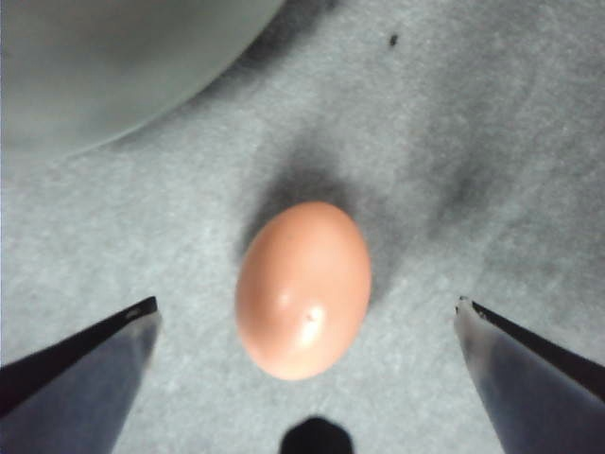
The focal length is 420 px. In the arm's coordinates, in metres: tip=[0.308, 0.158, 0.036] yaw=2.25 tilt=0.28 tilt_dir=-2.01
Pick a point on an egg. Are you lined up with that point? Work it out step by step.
Egg: at (305, 274)
Going straight down, the gripper lands at: (309, 308)
Offset right in the picture ≈ -0.001 m
Offset up in the picture ≈ 0.012 m
Picture right, in the arm's axes = (cos(yaw), sin(yaw)) = (cos(2.25), sin(2.25)) = (-0.628, 0.778)
Picture up, in the arm's axes = (-sin(yaw), cos(yaw)) = (-0.778, -0.628)
Move = offset right × picture right + offset up × picture up = -0.001 × (-0.628, 0.778) + 0.012 × (-0.778, -0.628) = (-0.009, -0.008) m
Target = tip + move = (0.308, 0.158) + (-0.009, -0.008) = (0.299, 0.150) m
Distance to move = √((-0.009)² + (-0.008)²) = 0.012 m
Lined up (within 0.02 m)? 0.012 < 0.02, so yes
